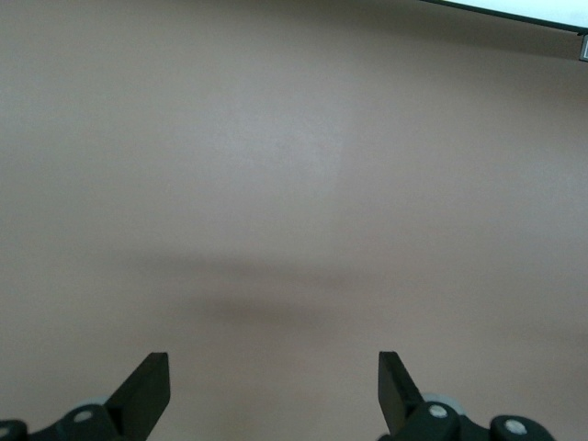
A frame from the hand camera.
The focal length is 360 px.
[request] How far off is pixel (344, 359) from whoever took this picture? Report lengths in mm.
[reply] 624 mm
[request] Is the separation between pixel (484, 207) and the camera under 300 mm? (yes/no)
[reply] no
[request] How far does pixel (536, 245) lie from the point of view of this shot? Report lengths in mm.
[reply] 631 mm
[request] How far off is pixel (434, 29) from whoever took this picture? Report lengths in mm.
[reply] 581 mm
